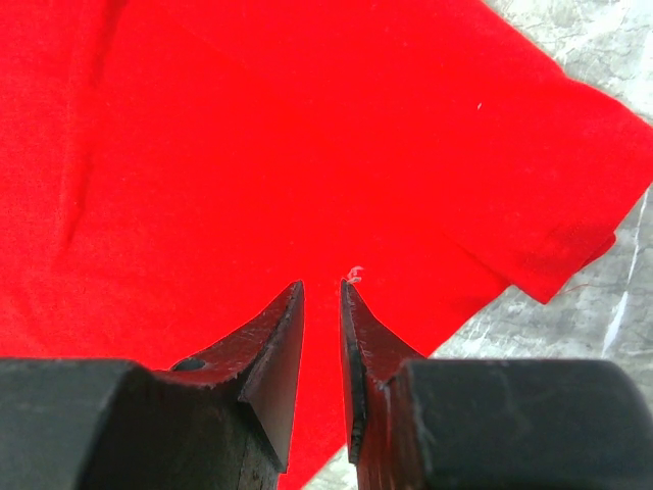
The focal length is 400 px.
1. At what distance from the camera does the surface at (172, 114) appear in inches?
9.0
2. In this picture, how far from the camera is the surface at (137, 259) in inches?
9.8
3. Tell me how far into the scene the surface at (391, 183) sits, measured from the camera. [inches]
8.5
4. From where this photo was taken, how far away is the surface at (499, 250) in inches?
8.1
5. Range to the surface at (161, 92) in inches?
9.0
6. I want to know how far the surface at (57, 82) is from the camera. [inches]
9.3
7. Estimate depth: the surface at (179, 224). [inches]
9.5
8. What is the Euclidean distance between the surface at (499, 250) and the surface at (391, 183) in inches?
2.6
